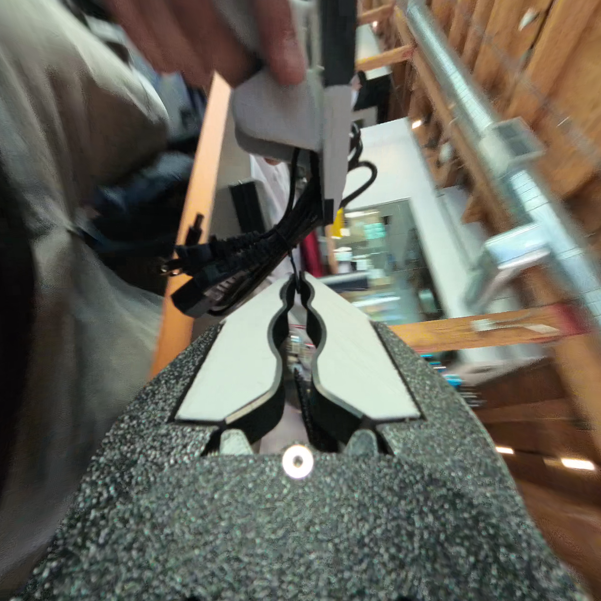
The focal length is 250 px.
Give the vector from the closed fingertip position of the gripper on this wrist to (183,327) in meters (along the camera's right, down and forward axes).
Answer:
(-0.093, 0.037, 0.050)

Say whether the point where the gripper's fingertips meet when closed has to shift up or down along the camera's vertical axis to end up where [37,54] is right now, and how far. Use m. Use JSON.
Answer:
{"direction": "up", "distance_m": 0.184}

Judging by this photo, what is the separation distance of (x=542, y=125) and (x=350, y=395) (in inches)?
189.93

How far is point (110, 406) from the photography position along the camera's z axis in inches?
8.40

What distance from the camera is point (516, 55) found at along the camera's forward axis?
3.364 m

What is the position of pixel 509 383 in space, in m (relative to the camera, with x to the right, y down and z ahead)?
(3.938, 1.563, 4.759)

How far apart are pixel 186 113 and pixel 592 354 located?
11.601ft

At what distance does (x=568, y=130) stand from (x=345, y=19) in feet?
14.298

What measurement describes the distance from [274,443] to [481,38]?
19.289ft

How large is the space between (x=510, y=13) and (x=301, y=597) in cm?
548.5

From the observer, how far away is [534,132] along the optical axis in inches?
129.51

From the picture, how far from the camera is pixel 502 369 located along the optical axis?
4496 mm

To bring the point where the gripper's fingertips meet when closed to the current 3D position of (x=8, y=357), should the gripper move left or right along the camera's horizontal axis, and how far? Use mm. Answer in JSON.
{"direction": "left", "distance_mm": 155}

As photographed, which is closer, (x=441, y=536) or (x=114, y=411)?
(x=441, y=536)

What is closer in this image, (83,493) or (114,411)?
(83,493)

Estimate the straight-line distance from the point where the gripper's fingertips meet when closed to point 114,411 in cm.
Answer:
20.3

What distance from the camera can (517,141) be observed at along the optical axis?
112.35 inches

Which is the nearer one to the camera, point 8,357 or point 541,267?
point 8,357

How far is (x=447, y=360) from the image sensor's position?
13.866 ft

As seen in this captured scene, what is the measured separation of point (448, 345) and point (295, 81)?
3.068m

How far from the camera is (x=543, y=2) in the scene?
9.413 feet

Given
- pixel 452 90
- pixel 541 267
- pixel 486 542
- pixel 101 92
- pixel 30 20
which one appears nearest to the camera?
pixel 486 542

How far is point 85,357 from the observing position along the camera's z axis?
0.208 metres

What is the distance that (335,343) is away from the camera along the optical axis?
86 mm

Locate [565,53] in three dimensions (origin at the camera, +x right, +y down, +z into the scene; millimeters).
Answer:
(2801, -2616, 2666)

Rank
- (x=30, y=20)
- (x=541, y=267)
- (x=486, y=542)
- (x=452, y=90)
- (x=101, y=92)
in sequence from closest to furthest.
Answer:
1. (x=486, y=542)
2. (x=30, y=20)
3. (x=101, y=92)
4. (x=541, y=267)
5. (x=452, y=90)

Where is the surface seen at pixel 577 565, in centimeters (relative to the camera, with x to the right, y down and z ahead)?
(417.8, 400.3, 381.0)
